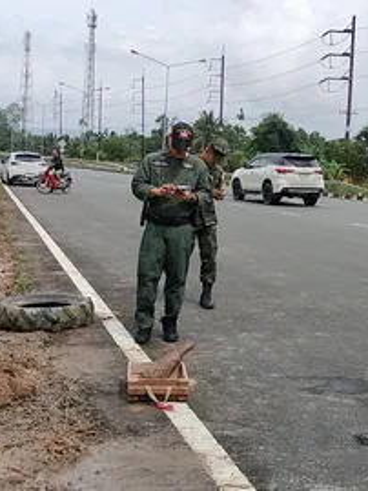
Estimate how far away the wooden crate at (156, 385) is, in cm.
518.4
